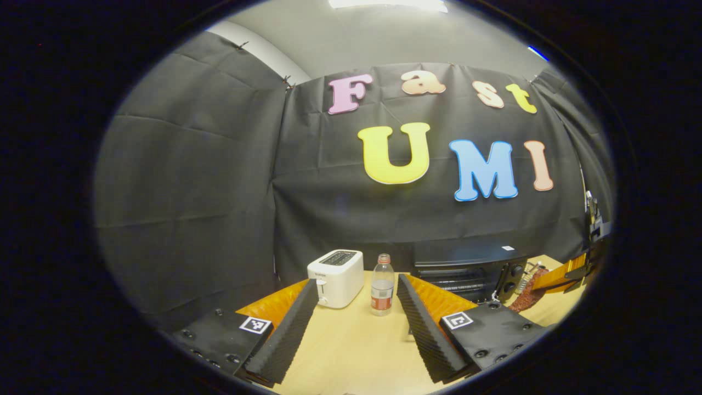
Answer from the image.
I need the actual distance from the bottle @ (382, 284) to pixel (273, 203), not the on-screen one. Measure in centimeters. approx 73.2 cm
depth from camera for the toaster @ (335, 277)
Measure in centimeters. Somewhere near 47.2 cm.
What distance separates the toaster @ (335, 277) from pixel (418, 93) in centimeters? Approximately 110.7 cm.
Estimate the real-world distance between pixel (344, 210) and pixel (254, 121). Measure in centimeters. About 76.6 cm apart.
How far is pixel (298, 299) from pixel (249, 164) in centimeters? About 86.6 cm.
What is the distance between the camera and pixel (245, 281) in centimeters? Around 64.3 cm.
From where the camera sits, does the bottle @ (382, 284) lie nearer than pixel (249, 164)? Yes.
